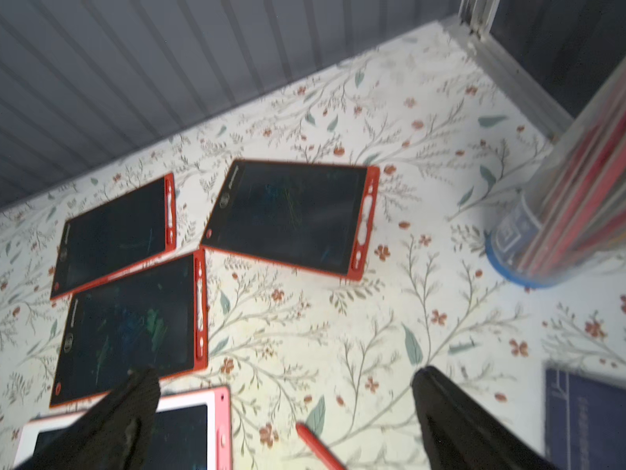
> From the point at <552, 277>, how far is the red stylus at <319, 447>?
Around 0.240 meters, point to point.
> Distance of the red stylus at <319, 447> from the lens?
About 0.239 meters.
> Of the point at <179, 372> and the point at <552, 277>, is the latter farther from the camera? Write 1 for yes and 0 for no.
0
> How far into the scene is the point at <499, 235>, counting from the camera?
0.250 meters from the camera.
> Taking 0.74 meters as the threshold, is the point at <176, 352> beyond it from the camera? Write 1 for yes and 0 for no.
0
